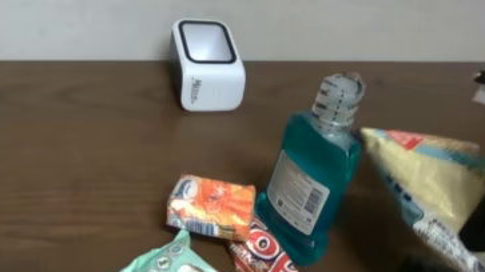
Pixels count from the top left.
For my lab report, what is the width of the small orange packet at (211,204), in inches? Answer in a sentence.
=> The small orange packet at (211,204) is roughly 2.0 inches across.
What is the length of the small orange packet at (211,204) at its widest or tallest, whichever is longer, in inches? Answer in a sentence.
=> A ruler laid along the small orange packet at (211,204) would read about 2.9 inches.
